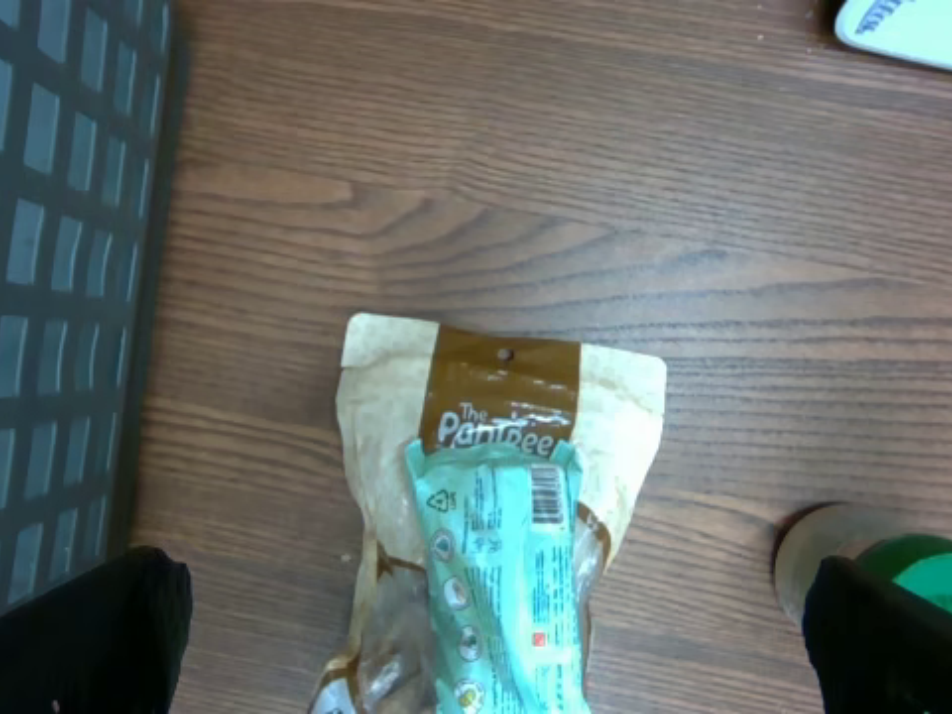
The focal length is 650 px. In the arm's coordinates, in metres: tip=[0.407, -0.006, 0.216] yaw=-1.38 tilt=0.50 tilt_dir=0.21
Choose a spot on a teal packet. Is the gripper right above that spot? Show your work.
Teal packet: pixel (494, 492)
Spot straight below the gripper: (490, 454)
Gap right in the image ~ 0.001 m
Gap up in the image ~ -0.015 m
Image right, in the arm's axes = (cos(yaw), sin(yaw)) = (cos(-1.38), sin(-1.38)) = (0.190, -0.982)
Image up, in the arm's axes = (-sin(yaw), cos(yaw)) = (0.982, 0.190)
Move = gap right * image right + gap up * image up = 0.001 * (0.190, -0.982) + (-0.015) * (0.982, 0.190) = (-0.015, -0.004) m
Target = tip + move = (0.407, -0.006) + (-0.015, -0.004) = (0.392, -0.010) m
Distance to move = sqrt((-0.015)**2 + (-0.004)**2) = 0.016 m
Lined up (within 0.02 m)? 0.016 < 0.02, so yes
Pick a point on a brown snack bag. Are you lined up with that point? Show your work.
Brown snack bag: pixel (451, 387)
Spot straight below the gripper: (490, 454)
Gap right in the image ~ -0.019 m
Gap up in the image ~ 0.028 m
Image right, in the arm's axes = (cos(yaw), sin(yaw)) = (cos(-1.38), sin(-1.38)) = (0.190, -0.982)
Image up, in the arm's axes = (-sin(yaw), cos(yaw)) = (0.982, 0.190)
Move = gap right * image right + gap up * image up = -0.019 * (0.190, -0.982) + 0.028 * (0.982, 0.190) = (0.024, 0.024) m
Target = tip + move = (0.407, -0.006) + (0.024, 0.024) = (0.431, 0.018) m
Distance to move = sqrt(0.024**2 + 0.024**2) = 0.034 m
Lined up (within 0.02 m)? 0.034 >= 0.02, so no
